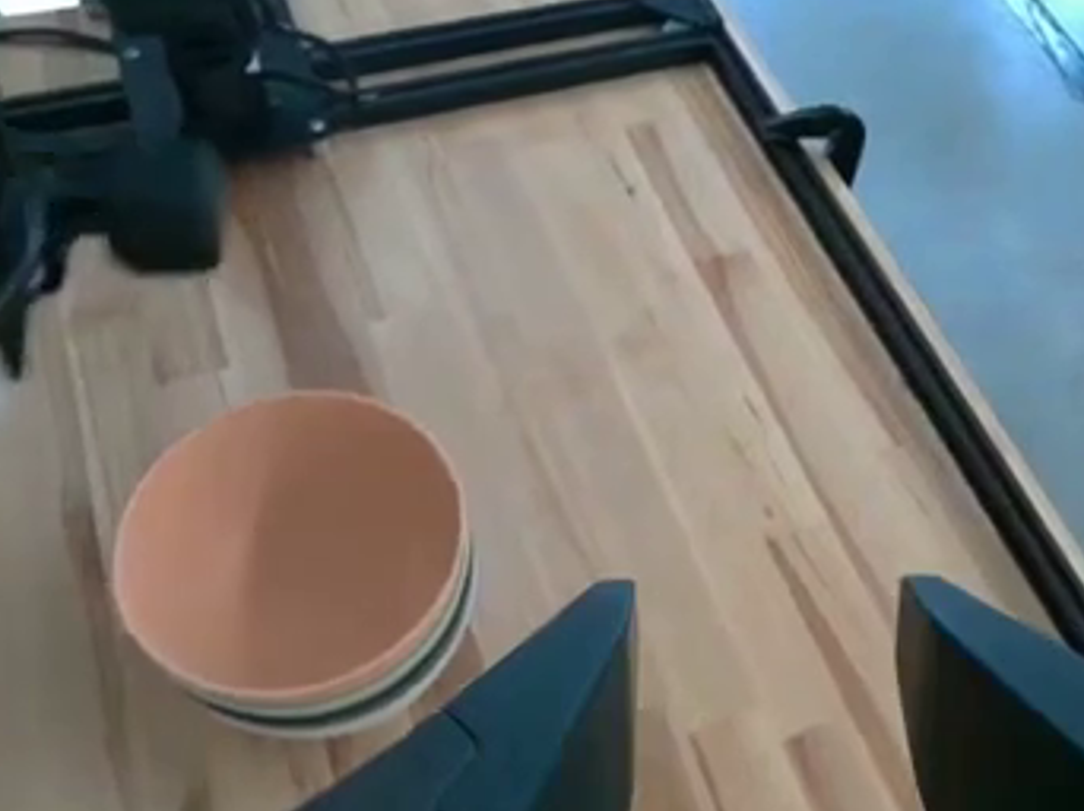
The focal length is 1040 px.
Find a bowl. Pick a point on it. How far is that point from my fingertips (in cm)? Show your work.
Where the fingertips would meet: pixel (782, 620), depth ≈ 10.9 cm
Bowl: pixel (293, 549), depth ≈ 51.4 cm
Ahead = object depth − fingertip depth = 51.4 − 10.9 = 40.5 cm
Right of the fingertips ≈ -20.5 cm
Down from the fingertips ≈ 3.4 cm
Straight-line distance = √(ahead² + right² + down²) = √(40.5² + (-20.5)² + 3.4²) = 45.5 cm
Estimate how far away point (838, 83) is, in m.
2.16
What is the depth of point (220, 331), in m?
0.66
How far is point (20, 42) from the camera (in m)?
0.76
